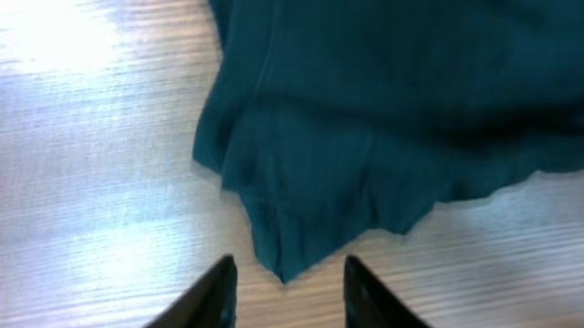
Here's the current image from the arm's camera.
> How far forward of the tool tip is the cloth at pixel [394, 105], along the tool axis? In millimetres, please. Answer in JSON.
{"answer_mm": 81}
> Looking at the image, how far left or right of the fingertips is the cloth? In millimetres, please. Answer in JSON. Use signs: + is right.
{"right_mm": 54}
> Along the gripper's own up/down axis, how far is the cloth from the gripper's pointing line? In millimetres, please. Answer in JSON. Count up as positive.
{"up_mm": 32}
